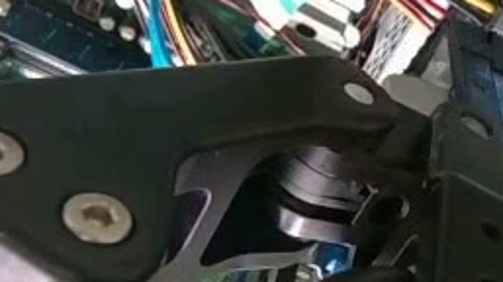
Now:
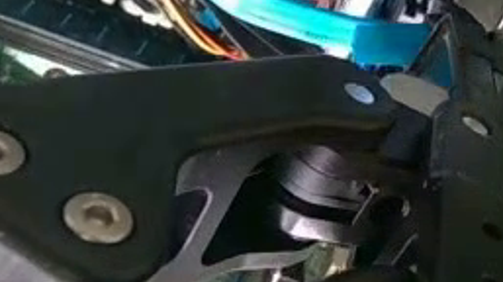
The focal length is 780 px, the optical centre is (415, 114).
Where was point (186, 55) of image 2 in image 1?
hidden
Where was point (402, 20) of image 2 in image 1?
hidden
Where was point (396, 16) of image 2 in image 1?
hidden
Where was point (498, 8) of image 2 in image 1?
out of view
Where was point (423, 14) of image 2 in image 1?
hidden
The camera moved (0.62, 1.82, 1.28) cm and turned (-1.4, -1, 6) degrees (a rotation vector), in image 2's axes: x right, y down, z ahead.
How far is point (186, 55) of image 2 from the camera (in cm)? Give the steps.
In image 1: hidden, so can't triangulate
Depth ≈ 32.1 cm
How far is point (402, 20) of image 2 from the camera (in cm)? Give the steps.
In image 1: hidden, so can't triangulate
Depth ≈ 18.1 cm
